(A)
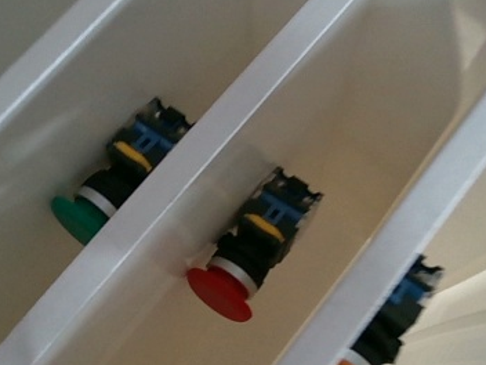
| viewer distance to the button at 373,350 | 212 millimetres. |
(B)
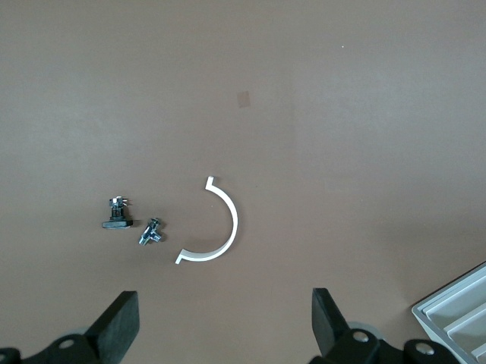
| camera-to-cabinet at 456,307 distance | 594 millimetres. |
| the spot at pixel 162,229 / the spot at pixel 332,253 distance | 360 millimetres. |
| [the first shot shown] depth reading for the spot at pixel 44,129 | 204 millimetres. |
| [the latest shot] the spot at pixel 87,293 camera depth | 644 millimetres. |
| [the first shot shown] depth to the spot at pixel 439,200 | 157 millimetres. |
